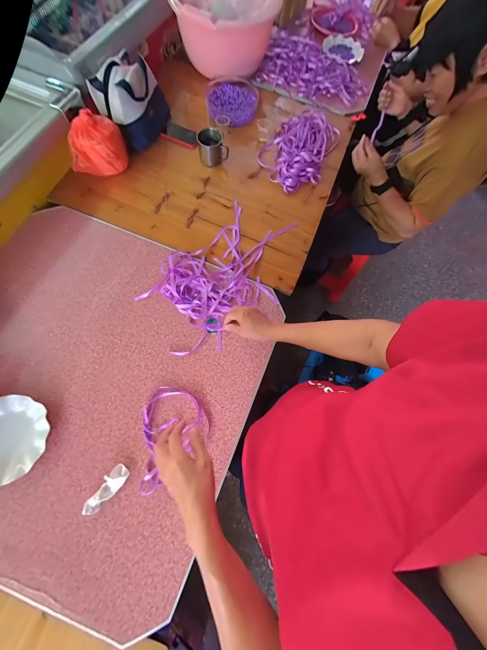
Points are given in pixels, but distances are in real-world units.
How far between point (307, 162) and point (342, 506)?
0.943 metres

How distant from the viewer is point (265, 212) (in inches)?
31.09

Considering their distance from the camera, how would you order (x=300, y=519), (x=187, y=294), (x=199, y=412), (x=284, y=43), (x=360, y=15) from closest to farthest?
(x=300, y=519) → (x=199, y=412) → (x=187, y=294) → (x=284, y=43) → (x=360, y=15)

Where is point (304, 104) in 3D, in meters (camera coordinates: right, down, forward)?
(0.248, -0.901, 0.973)

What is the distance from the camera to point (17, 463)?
533 millimetres

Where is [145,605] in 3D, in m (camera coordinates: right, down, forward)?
(-0.198, 0.570, 0.483)

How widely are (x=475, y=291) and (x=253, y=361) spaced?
1667mm

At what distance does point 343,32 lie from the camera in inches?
44.01

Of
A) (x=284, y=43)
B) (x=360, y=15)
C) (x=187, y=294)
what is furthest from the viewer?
(x=360, y=15)

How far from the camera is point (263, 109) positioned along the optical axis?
1044 mm

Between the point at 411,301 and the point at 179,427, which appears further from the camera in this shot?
the point at 411,301

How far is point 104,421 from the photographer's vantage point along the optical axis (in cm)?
57.6

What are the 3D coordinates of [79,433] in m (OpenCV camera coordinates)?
(-0.391, 0.258, 0.566)

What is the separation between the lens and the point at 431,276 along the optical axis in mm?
1523

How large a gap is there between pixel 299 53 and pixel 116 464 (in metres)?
1.639

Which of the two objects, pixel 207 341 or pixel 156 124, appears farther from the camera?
pixel 156 124

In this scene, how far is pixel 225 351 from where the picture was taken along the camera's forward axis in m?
0.648

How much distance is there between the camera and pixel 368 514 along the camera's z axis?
0.177m

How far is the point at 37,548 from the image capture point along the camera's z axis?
1.614 feet

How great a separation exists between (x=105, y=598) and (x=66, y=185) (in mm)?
1075

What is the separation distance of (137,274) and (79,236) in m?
0.221

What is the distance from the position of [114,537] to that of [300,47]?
182.5cm

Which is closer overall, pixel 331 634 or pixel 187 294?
pixel 331 634
